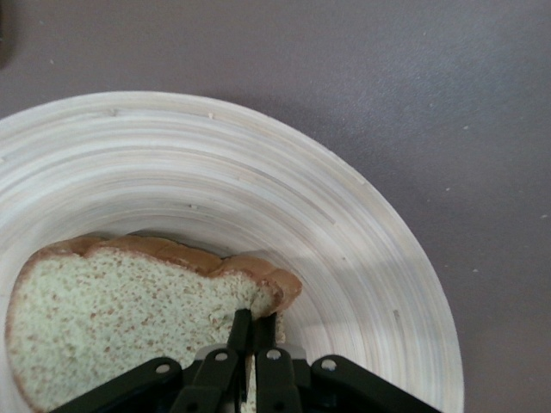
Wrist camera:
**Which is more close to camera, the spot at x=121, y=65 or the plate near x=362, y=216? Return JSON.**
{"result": "plate near x=362, y=216"}

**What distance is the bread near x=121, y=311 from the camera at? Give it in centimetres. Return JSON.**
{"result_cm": 16.1}

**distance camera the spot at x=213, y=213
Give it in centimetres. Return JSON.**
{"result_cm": 15.9}

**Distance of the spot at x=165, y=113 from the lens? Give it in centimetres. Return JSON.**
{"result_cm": 14.1}

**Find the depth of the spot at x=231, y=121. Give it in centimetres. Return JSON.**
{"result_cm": 13.9}

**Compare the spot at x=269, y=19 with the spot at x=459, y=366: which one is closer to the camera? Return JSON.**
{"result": "spot at x=459, y=366"}

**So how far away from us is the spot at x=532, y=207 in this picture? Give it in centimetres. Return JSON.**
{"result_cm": 17.9}

